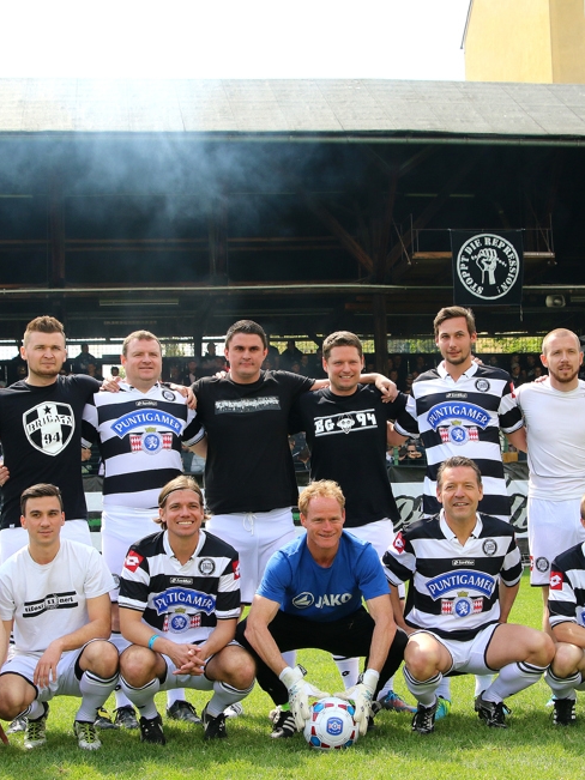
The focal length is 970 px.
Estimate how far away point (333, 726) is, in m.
4.102
